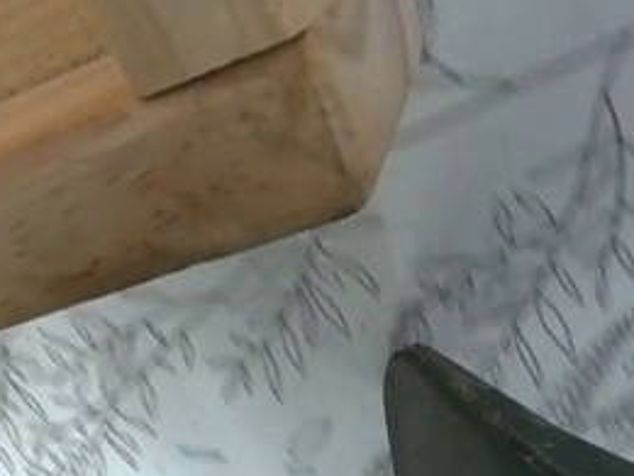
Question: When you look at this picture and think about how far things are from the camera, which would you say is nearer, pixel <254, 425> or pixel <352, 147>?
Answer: Pixel <352, 147>

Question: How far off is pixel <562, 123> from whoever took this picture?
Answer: 0.137 m

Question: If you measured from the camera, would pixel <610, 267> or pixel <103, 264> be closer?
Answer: Pixel <103, 264>

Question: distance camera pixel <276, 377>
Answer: 0.159 m

